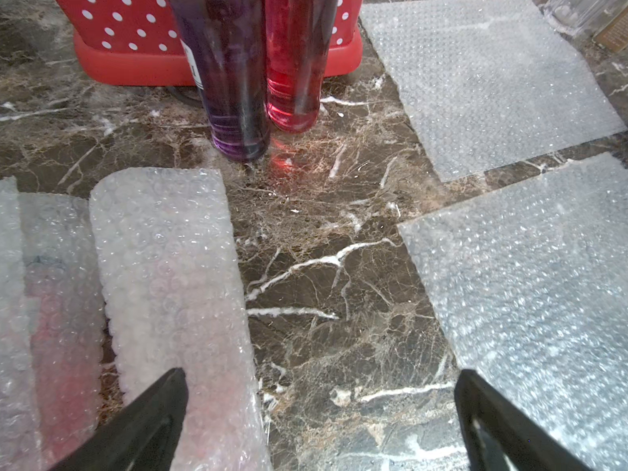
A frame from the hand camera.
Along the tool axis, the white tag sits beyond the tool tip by 13.1 cm.
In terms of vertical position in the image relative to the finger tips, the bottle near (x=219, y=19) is further up.
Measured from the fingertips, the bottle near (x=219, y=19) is 17.5 cm away.
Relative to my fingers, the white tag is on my left.
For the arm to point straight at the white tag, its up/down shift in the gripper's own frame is 10.4 cm up.
